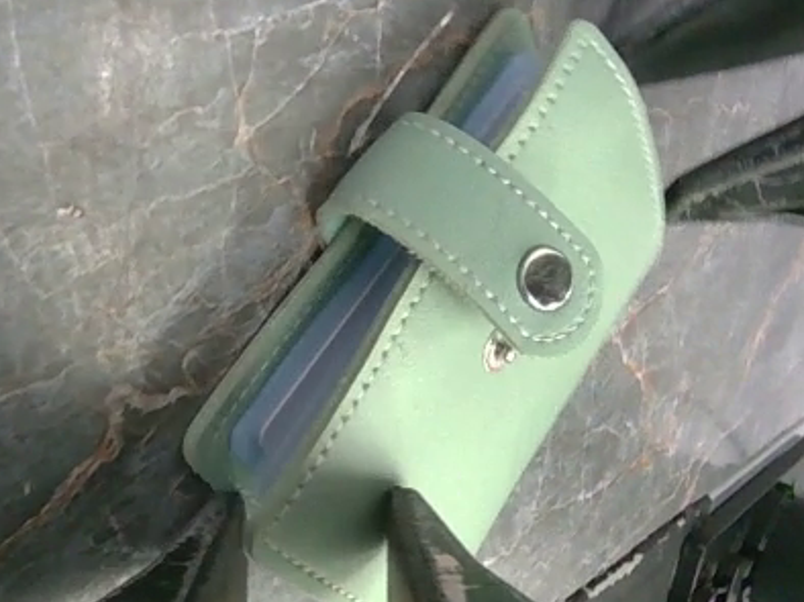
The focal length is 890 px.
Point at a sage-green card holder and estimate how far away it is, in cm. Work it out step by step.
Location: (523, 219)
Endpoints: (278, 572), (607, 41)
Size in pixels = sqrt((607 - 278)**2 + (572 - 41)**2) = 625 px
Actual size ~ 10.4 cm
Distance = focal length * actual size / size in pixels = 890 * 10.4 / 625 = 14.8 cm
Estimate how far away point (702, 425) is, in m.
0.36
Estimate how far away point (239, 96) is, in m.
0.12
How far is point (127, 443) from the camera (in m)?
0.13
